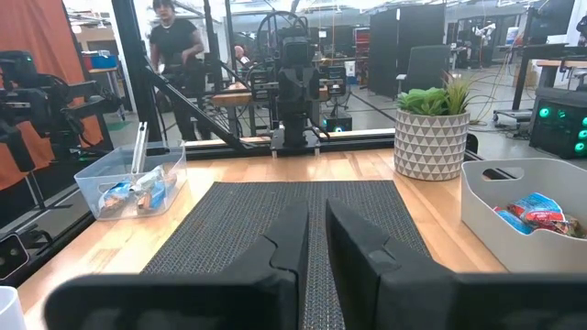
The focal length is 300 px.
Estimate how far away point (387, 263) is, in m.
0.06
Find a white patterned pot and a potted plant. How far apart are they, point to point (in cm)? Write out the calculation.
White patterned pot: pixel (431, 137), depth ≈ 53.0 cm
Potted plant: pixel (433, 115), depth ≈ 53.8 cm
Difference across the image ≈ 4.1 cm
Depth difference = 53.8 - 53.0 = 0.8 cm
Total distance = sqrt(difference across the image^2 + depth difference^2) = sqrt(4.1^2 + 0.8^2) = 4.2 cm
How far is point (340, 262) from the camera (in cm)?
8.6
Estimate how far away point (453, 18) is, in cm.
407.9
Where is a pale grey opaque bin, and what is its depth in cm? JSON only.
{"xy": [543, 251], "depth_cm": 27.7}
